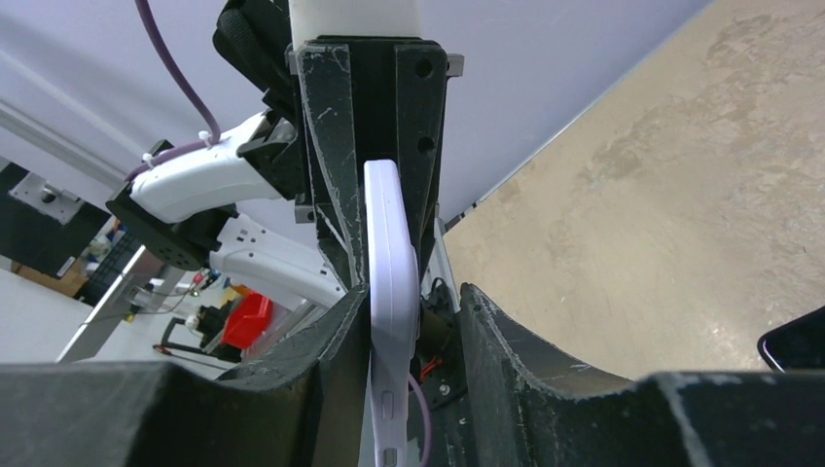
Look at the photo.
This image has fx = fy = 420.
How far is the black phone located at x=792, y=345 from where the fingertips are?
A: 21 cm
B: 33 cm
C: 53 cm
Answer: B: 33 cm
